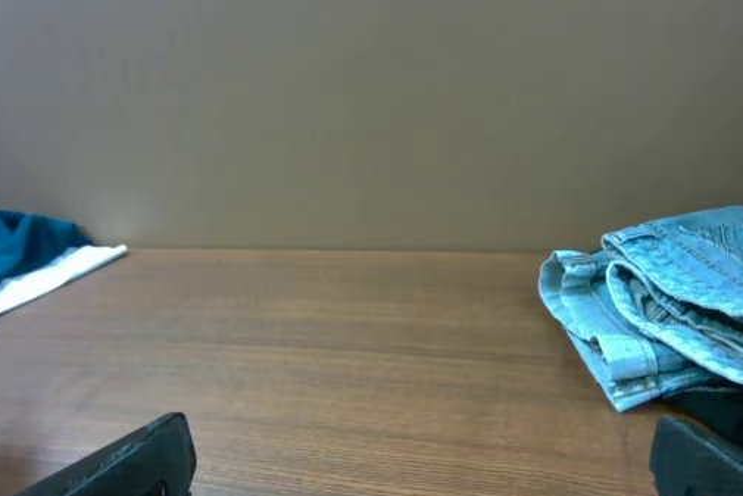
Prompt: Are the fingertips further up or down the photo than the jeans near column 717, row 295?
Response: down

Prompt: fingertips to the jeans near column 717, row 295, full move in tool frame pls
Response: 8.4 inches right; 3.9 inches down; 9.6 inches forward

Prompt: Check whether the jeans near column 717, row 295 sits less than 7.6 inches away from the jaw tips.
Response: no

